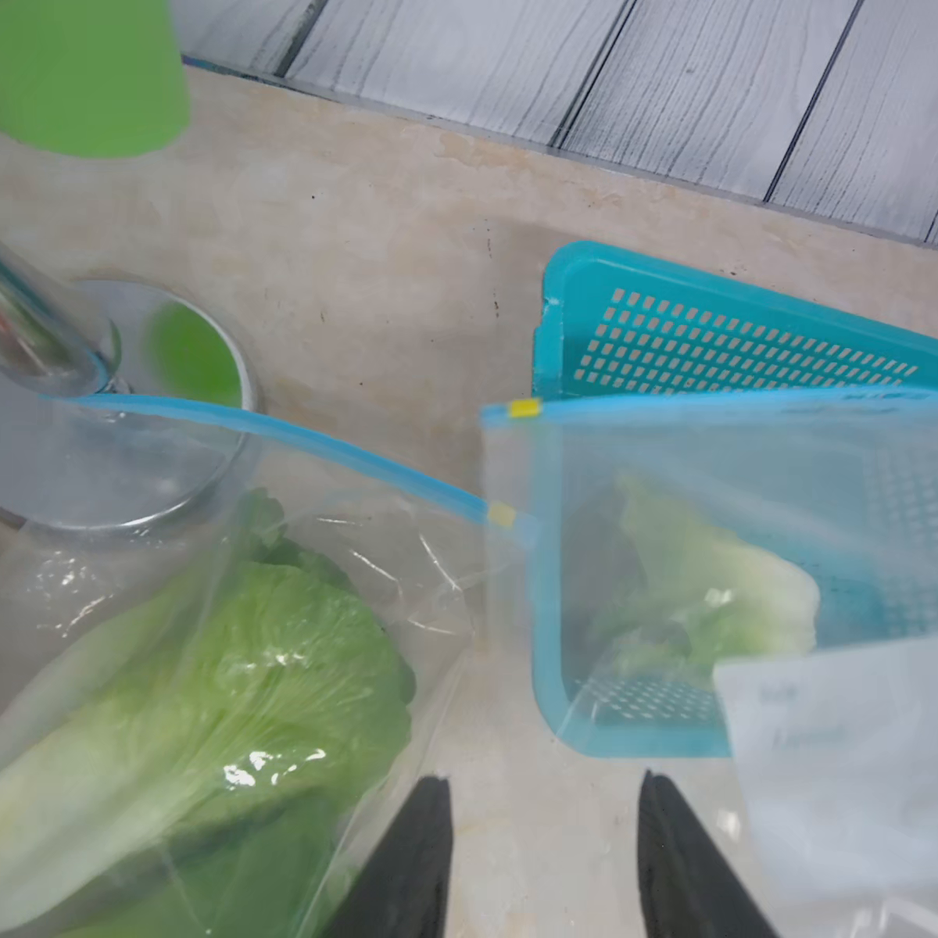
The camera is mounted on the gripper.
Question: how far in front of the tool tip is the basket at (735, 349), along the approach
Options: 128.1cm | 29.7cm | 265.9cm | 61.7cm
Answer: 29.7cm

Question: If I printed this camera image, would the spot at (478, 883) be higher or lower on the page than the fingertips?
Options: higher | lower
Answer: lower

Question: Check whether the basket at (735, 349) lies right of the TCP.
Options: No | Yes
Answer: Yes

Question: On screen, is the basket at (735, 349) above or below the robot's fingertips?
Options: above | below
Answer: above

